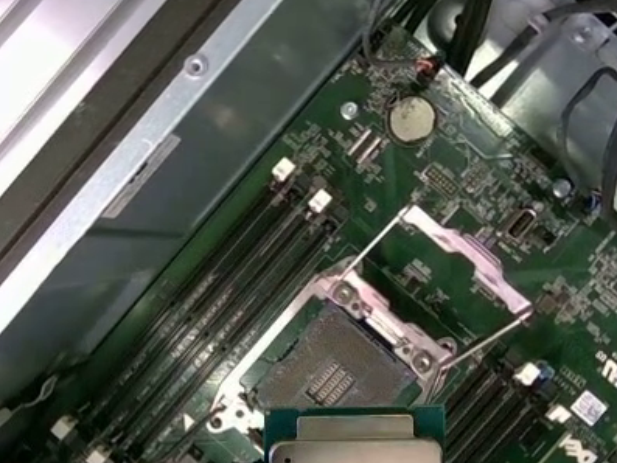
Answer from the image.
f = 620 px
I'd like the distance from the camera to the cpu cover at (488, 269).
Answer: 0.254 m
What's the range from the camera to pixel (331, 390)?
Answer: 0.273 m
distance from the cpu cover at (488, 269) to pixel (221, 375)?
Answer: 0.126 m
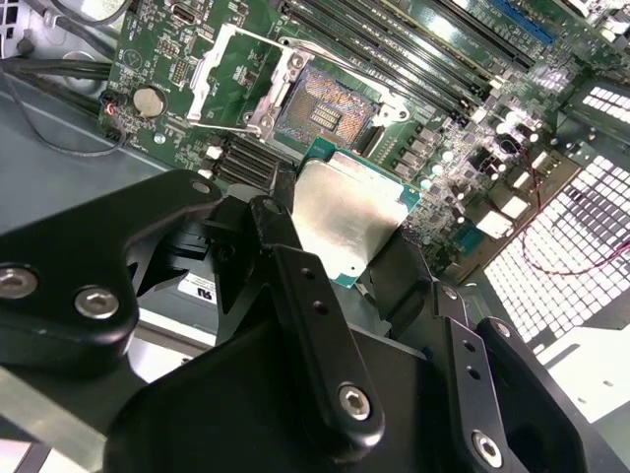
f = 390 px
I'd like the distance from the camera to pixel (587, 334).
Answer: 0.203 m
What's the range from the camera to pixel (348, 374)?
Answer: 0.067 m
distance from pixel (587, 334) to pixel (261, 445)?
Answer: 0.211 m
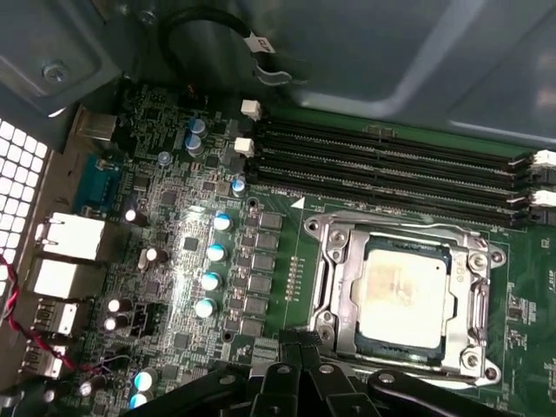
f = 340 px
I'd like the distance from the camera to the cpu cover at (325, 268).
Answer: 0.166 m
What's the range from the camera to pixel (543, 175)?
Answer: 0.165 m
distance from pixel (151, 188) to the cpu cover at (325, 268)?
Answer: 0.097 m
